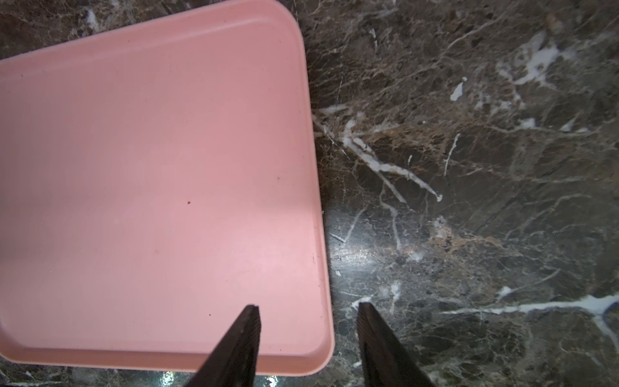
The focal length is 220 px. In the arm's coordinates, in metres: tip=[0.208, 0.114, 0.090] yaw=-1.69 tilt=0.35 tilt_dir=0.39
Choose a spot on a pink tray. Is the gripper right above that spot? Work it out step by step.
Pink tray: at (162, 216)
Spot straight below the gripper: (323, 248)
Gap right in the picture ≈ -0.142 m
Gap up in the picture ≈ 0.015 m
Picture right, in the arm's axes = (cos(yaw), sin(yaw)) = (cos(-1.69), sin(-1.69)) = (-0.119, -0.993)
Picture up, in the arm's axes = (-sin(yaw), cos(yaw)) = (0.993, -0.119)
Move = gap right × picture right + gap up × picture up = -0.142 × (-0.119, -0.993) + 0.015 × (0.993, -0.119) = (0.032, 0.139) m
Target = tip + move = (0.208, 0.114) + (0.032, 0.139) = (0.240, 0.253) m
Distance to move = √(0.032² + 0.139²) = 0.143 m
Lined up (within 0.02 m)? 0.143 ≥ 0.02, so no
